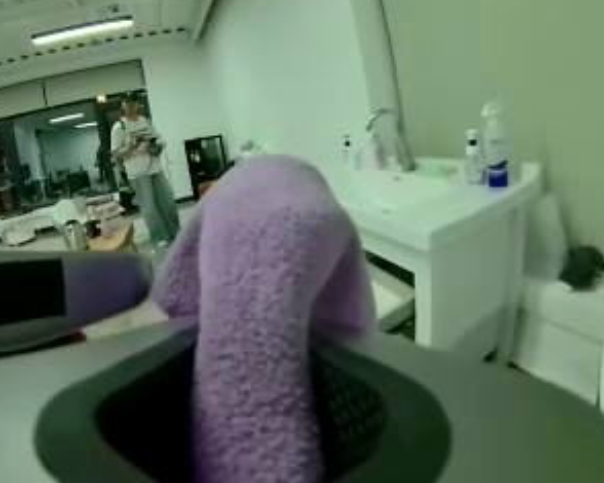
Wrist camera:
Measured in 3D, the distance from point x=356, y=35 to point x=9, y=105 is 4.95m.
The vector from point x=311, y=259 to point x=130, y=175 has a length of 3.10m.
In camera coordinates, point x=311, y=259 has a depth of 0.10m.
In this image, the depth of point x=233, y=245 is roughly 0.10m.
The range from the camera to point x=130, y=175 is 2.65m.
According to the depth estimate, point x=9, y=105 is 3.01m from the camera.
